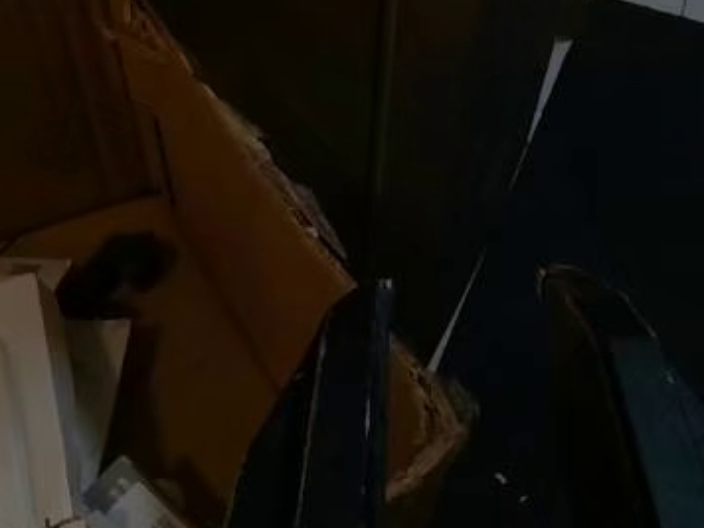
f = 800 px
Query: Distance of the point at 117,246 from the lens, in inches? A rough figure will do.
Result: ~19in
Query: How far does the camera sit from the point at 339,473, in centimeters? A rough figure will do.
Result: ~7cm
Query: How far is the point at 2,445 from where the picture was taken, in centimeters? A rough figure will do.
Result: ~37cm
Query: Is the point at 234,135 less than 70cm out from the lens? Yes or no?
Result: Yes
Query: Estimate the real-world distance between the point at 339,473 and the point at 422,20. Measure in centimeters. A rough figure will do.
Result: ~41cm
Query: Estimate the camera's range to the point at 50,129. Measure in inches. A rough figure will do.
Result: ~17in
